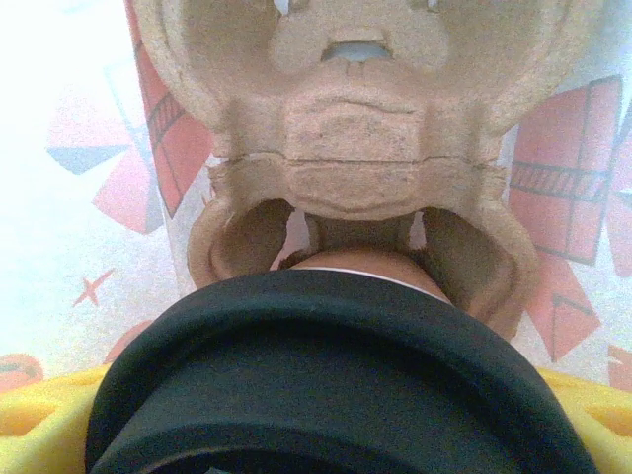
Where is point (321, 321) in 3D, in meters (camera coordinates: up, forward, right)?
(-0.013, 0.058, 0.000)

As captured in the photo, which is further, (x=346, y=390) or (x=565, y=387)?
(x=565, y=387)

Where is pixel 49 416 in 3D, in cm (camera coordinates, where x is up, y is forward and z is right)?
(-3.2, 6.7, -4.7)

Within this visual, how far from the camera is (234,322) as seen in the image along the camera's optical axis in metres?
0.060

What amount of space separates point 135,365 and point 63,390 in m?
0.022

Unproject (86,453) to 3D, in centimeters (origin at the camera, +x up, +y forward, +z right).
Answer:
(-3.9, 6.9, -4.2)

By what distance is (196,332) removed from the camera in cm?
6.2

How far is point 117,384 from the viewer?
6.7 cm

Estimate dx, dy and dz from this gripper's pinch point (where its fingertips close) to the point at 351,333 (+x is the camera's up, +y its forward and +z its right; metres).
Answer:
(0.020, -0.035, 0.004)

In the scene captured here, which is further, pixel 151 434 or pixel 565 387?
pixel 565 387

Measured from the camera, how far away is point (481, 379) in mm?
58

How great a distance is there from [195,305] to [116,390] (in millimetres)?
24

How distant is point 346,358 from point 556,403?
35 mm

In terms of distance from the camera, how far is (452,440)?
0.168ft

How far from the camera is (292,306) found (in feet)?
0.191

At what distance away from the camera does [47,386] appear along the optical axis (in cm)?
7.6

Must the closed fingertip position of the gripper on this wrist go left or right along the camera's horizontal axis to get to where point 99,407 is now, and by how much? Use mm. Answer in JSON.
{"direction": "left", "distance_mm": 41}

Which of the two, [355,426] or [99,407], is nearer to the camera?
[355,426]

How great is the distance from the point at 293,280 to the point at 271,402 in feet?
0.064

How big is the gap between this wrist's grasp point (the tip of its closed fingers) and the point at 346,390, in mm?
44

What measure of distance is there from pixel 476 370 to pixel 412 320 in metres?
0.012

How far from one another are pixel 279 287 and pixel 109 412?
0.043 meters

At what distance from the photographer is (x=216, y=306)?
60 millimetres

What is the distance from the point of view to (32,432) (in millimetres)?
61
